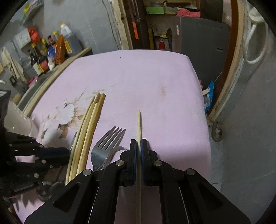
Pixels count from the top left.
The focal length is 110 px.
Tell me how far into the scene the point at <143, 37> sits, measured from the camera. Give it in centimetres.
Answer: around 97.3 centimetres
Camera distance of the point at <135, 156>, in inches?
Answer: around 3.5 inches
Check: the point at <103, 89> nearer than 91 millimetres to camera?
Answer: no
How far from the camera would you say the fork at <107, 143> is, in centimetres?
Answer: around 13.2 centimetres
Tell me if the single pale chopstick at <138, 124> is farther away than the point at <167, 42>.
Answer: no
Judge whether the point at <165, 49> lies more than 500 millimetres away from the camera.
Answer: yes
